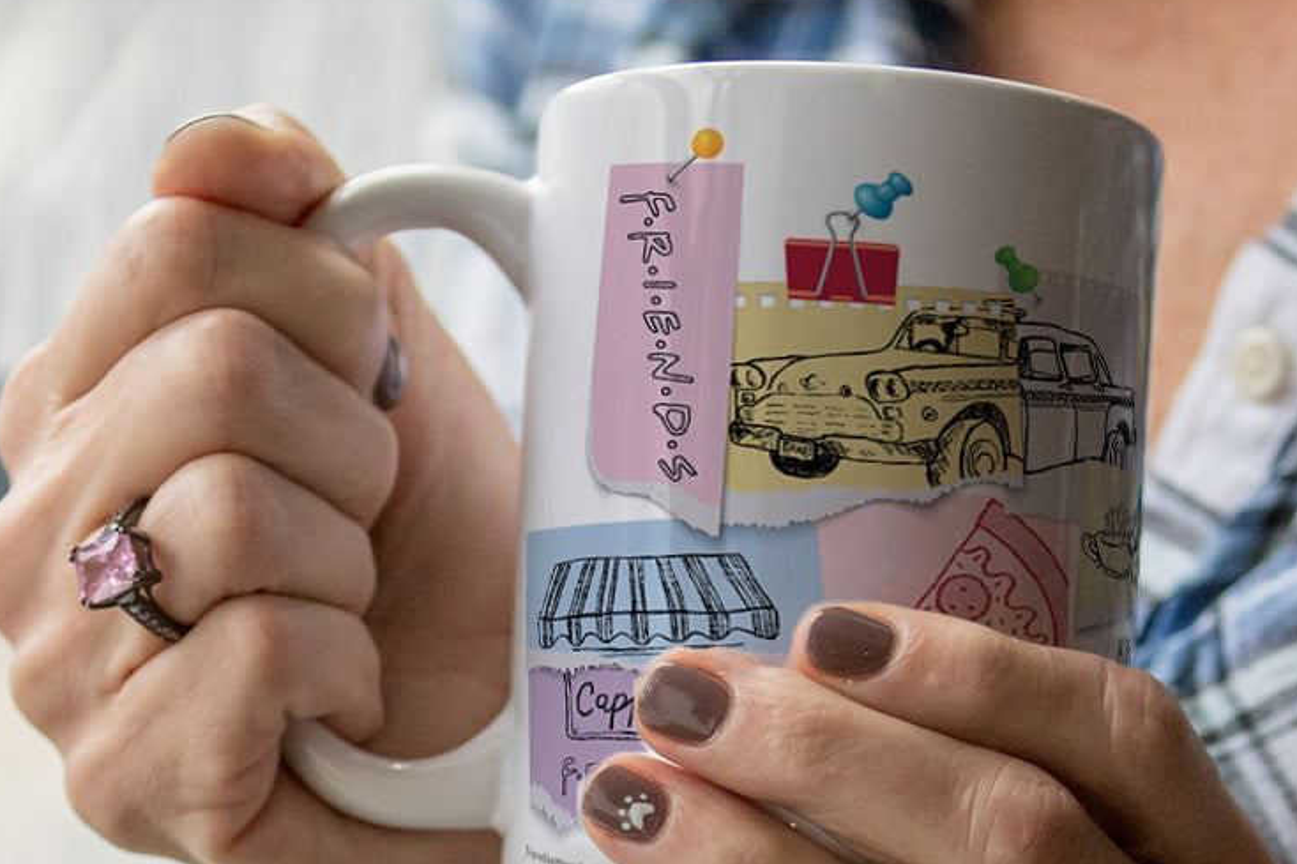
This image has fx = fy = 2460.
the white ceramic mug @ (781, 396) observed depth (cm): 31.5
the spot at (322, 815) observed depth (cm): 37.8
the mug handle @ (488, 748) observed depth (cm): 36.2
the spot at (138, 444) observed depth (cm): 35.2
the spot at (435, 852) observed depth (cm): 39.8
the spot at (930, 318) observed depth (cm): 31.4
